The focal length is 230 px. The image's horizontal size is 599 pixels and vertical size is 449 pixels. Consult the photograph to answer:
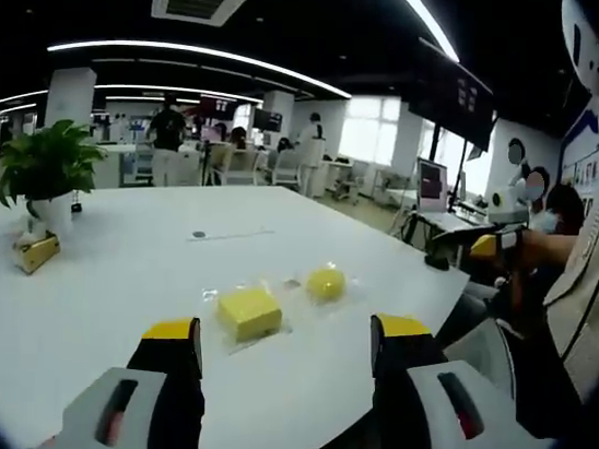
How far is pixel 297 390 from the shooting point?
254 mm

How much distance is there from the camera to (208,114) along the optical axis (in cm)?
303.6

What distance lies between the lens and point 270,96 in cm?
596.9

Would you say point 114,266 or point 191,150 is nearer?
point 114,266

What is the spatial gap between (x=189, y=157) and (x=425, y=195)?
295.8 centimetres

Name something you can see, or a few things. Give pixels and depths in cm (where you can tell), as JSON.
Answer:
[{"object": "potted plant", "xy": [45, 174]}, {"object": "round block", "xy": [325, 283], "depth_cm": 46.0}, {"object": "square block", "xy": [249, 314], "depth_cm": 33.2}, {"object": "white table", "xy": [97, 279], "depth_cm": 32.9}]

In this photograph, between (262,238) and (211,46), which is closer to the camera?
(262,238)

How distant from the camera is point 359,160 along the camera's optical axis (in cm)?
504.5

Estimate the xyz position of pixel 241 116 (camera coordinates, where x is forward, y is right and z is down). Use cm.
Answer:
(612.1, -169.8, -317.3)

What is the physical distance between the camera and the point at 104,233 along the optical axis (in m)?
0.487

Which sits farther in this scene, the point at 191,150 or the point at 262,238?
the point at 191,150

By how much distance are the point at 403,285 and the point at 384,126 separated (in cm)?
528.1

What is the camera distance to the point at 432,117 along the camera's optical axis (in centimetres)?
74.7

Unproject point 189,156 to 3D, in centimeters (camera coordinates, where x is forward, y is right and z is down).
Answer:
(285.8, -152.1, -93.2)

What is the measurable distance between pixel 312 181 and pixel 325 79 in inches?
107.71

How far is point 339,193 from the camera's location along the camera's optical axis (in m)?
4.817

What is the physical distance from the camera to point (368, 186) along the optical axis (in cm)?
505.8

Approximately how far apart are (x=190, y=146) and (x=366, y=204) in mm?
3640
